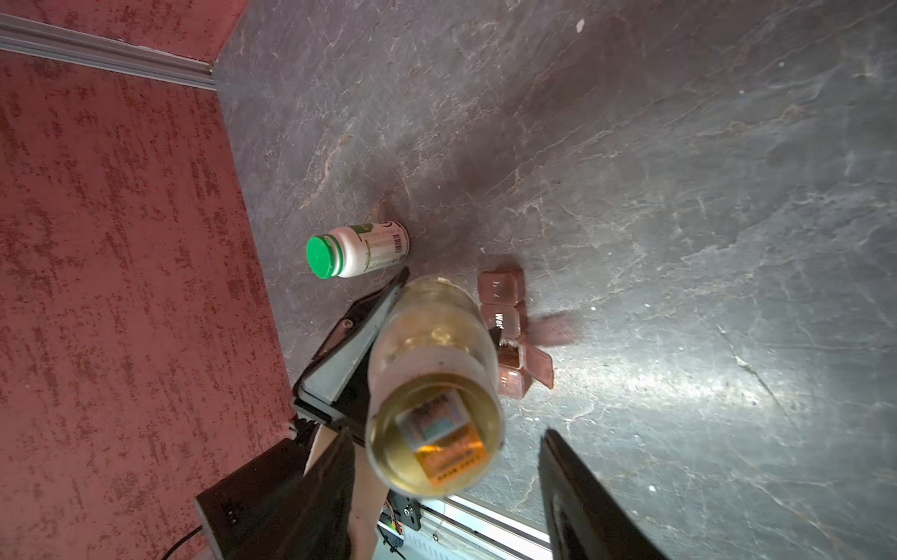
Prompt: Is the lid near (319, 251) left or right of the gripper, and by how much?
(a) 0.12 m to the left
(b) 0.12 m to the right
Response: (a)

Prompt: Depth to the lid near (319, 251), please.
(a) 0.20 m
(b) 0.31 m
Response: (b)

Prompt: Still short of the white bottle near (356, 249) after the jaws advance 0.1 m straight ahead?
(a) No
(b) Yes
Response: (b)

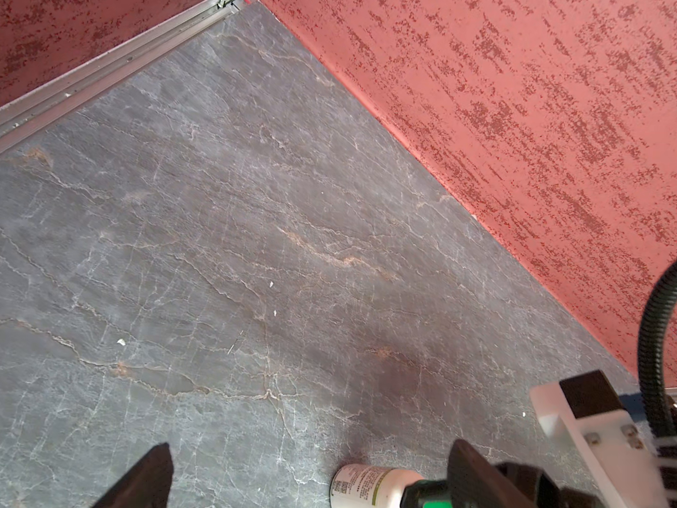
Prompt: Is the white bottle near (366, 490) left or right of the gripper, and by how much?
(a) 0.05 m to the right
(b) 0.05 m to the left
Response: (a)

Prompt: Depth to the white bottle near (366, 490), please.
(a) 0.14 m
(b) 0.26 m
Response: (b)

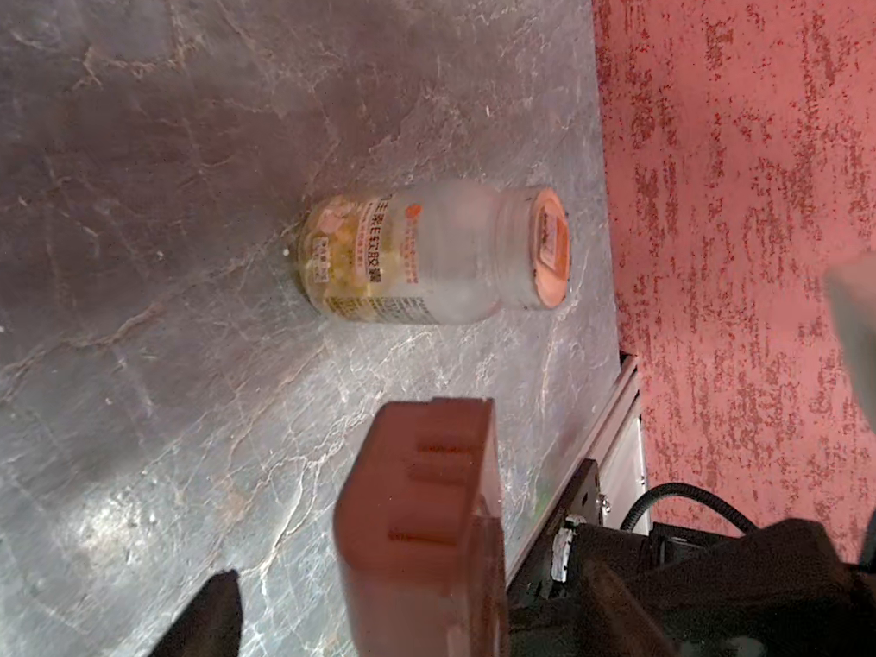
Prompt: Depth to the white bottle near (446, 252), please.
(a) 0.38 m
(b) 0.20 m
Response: (b)

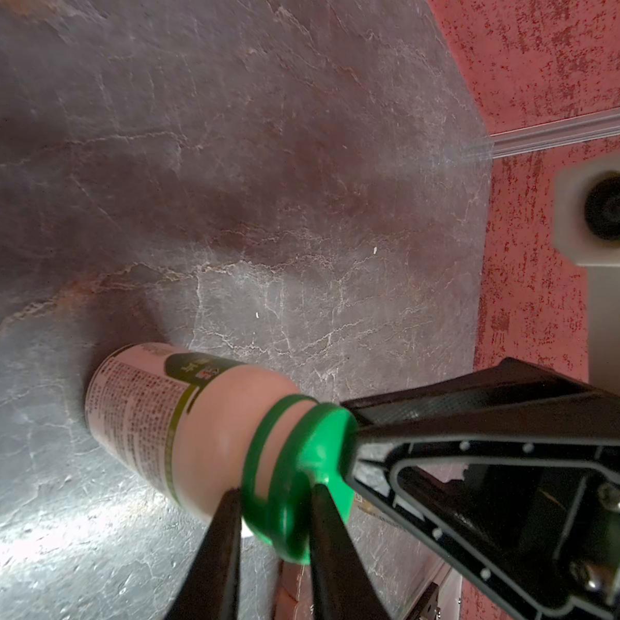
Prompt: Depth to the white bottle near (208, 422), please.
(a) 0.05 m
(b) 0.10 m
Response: (b)

